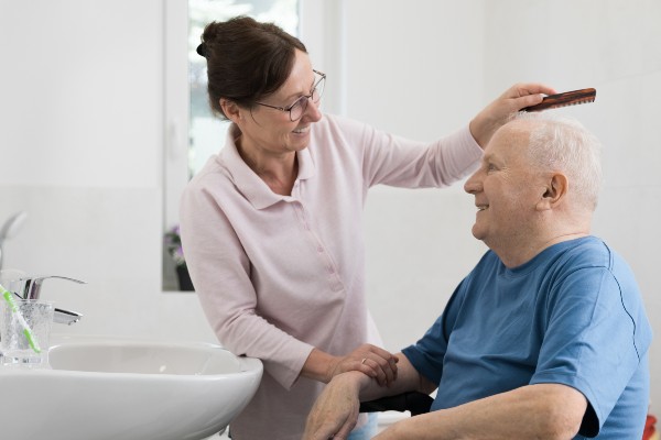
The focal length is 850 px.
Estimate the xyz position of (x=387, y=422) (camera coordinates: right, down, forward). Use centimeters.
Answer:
(21, 74, 309)

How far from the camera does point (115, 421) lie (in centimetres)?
141

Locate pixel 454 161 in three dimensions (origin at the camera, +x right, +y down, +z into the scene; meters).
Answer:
(0.28, -0.13, 1.92)

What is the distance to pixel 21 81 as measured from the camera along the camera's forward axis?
9.50 feet

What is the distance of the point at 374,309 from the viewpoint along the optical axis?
3.36 meters

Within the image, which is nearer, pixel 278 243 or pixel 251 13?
pixel 278 243

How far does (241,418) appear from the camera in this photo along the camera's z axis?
1901 mm

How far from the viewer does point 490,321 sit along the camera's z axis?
63.7 inches

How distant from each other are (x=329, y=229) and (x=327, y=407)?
40cm

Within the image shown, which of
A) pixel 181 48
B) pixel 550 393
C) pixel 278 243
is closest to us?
pixel 550 393

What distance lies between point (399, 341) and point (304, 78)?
1837mm

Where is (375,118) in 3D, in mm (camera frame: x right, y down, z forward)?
(176, -403, 3369)

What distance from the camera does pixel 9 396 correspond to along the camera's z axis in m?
1.34

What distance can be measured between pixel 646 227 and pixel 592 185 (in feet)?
3.59

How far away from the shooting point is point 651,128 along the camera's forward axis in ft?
8.06

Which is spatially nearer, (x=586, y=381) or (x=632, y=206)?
(x=586, y=381)

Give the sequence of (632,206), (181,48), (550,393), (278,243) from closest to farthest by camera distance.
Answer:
1. (550,393)
2. (278,243)
3. (632,206)
4. (181,48)

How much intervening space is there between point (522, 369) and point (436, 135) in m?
2.07

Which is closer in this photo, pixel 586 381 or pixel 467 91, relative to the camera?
pixel 586 381

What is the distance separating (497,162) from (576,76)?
141cm

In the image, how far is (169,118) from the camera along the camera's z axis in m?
3.20

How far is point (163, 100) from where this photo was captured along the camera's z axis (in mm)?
3195

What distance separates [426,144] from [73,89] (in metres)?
1.48
